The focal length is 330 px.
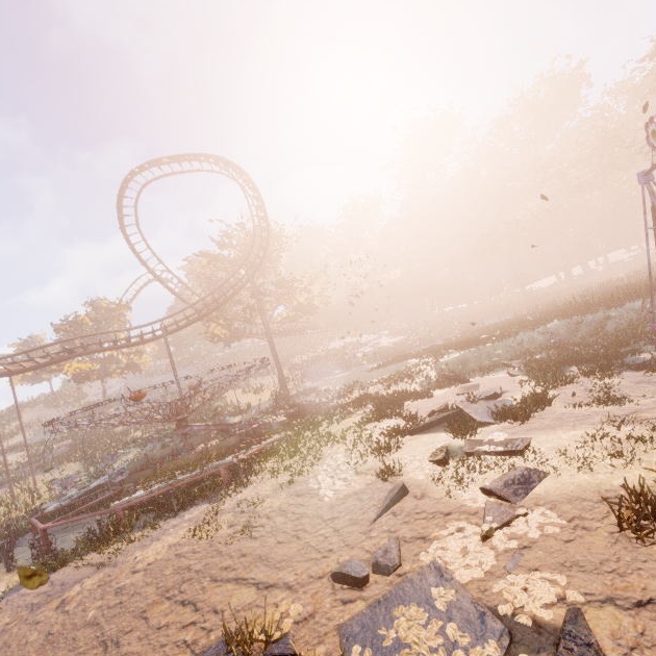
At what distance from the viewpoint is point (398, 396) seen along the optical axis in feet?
54.7

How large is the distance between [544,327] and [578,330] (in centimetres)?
186

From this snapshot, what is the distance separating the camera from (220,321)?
36880mm

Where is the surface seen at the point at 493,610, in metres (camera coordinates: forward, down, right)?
(3.84, 3.27, 1.91)

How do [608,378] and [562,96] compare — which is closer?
[608,378]

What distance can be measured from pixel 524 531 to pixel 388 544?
80.6 inches

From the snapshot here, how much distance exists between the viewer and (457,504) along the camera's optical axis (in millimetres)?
6244

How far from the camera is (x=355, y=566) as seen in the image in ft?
16.9

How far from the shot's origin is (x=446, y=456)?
813cm

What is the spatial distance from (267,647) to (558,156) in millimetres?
88425

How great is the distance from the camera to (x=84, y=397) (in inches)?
2305

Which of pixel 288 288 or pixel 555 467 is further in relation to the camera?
pixel 288 288

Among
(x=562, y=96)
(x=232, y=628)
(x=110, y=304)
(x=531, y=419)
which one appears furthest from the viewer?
(x=562, y=96)

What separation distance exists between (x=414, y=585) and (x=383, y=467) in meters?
4.26

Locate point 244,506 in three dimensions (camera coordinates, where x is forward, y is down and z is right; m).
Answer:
(8.72, 4.69, -2.20)

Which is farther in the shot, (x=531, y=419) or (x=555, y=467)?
(x=531, y=419)

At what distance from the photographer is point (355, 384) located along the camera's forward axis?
26.6 m

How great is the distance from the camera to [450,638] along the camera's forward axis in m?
3.53

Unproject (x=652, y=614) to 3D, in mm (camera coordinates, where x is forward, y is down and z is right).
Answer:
(3248, 2810, 3174)

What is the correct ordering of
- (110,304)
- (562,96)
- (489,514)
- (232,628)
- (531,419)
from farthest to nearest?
(562,96) > (110,304) > (531,419) > (489,514) > (232,628)

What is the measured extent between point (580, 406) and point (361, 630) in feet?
27.0

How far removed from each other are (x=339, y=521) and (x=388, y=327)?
199ft

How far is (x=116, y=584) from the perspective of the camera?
22.1 feet
